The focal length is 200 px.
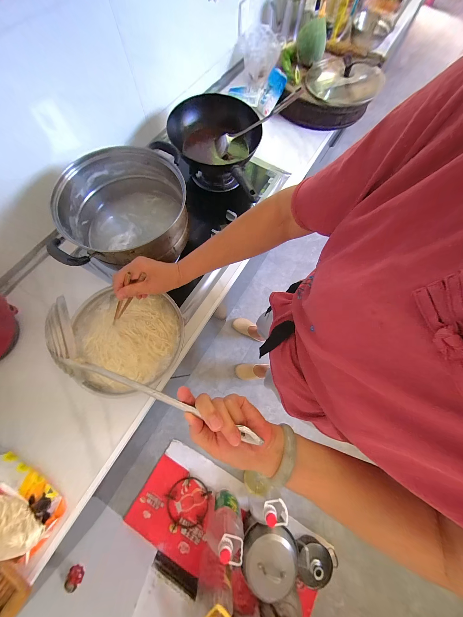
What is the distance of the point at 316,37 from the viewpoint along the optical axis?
780 millimetres

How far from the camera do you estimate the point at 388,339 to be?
0.18m

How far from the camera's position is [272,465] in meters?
0.24

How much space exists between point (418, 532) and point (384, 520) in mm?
27

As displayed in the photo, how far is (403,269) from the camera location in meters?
0.18

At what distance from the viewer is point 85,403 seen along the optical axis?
1.830ft

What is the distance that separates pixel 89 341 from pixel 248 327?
92.5 cm

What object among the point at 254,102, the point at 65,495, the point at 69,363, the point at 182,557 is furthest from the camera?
the point at 182,557

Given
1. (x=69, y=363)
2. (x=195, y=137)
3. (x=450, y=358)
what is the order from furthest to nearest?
(x=195, y=137) → (x=69, y=363) → (x=450, y=358)

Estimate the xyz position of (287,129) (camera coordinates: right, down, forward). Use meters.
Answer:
(0.228, -0.736, 0.824)

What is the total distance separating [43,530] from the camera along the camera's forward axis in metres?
0.43

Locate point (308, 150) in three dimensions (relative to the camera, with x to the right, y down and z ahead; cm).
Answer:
(32.2, -66.2, 84.1)

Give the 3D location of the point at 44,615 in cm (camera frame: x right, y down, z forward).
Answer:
(-57.5, 94.5, 61.8)

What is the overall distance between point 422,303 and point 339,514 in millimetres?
257

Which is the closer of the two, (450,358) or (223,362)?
(450,358)

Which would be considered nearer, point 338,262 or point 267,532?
point 338,262

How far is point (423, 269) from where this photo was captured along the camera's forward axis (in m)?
0.16

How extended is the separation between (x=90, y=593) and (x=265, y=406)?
985 mm

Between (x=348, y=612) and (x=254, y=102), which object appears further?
(x=348, y=612)

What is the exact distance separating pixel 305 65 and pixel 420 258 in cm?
115.9

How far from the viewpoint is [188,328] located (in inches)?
25.20

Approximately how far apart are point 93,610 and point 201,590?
0.45 metres

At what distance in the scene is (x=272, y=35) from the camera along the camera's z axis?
836 mm
